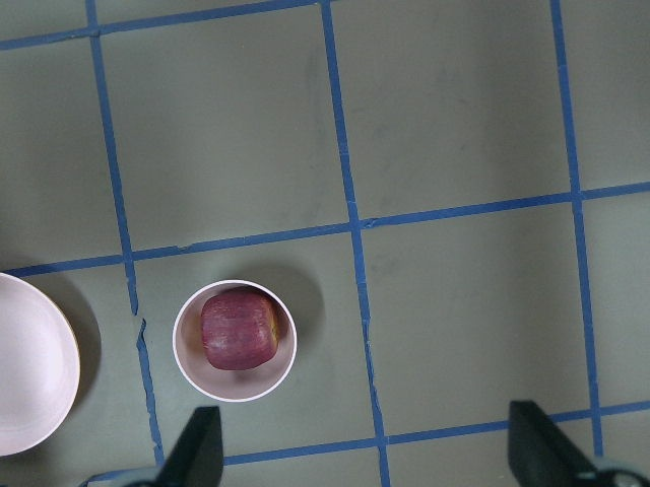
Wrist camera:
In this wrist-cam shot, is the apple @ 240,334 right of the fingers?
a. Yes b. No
b.
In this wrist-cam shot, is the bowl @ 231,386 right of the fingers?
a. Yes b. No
b.
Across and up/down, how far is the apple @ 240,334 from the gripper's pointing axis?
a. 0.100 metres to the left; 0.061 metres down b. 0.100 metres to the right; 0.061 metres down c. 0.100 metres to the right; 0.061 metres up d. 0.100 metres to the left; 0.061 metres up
a.
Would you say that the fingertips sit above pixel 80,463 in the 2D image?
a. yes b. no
a.
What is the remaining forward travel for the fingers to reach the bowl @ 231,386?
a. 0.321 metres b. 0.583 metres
a.
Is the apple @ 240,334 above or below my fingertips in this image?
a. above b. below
a.
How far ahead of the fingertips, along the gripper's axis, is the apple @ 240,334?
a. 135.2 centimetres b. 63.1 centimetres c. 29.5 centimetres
c.
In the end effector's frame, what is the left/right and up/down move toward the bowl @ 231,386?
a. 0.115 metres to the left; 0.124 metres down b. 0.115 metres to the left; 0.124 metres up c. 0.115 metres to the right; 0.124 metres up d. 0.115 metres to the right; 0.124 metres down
a.
